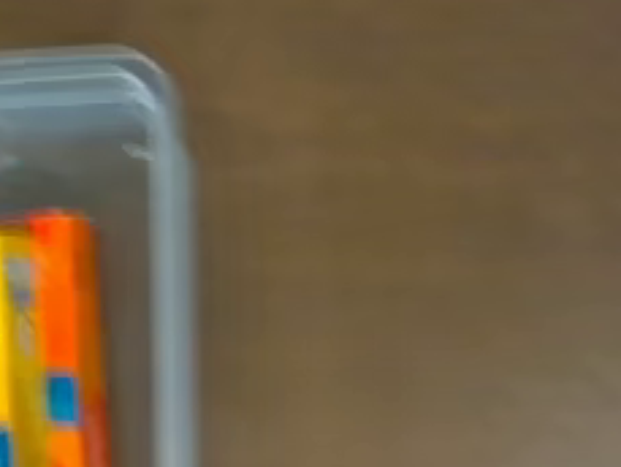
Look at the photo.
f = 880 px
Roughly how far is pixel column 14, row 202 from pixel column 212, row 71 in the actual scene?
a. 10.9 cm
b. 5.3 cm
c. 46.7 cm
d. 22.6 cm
a. 10.9 cm

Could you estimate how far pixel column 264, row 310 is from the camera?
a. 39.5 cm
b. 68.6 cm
a. 39.5 cm

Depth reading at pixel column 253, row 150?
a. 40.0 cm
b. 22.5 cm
a. 40.0 cm

